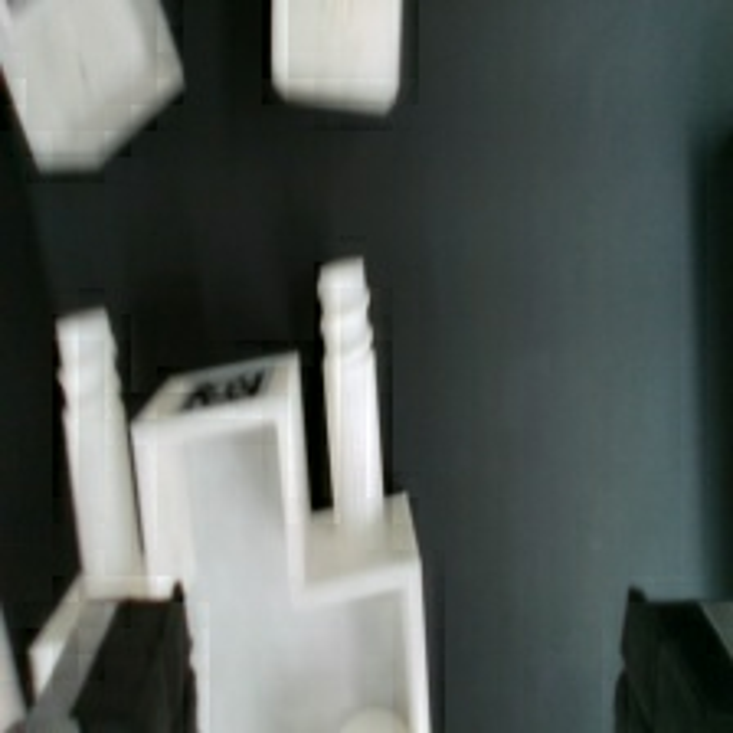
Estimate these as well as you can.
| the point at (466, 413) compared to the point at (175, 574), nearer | The point at (175, 574) |
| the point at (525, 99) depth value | 16 centimetres |
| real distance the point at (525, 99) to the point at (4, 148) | 15 centimetres |
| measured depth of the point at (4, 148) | 15 centimetres |
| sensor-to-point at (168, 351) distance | 16 centimetres |
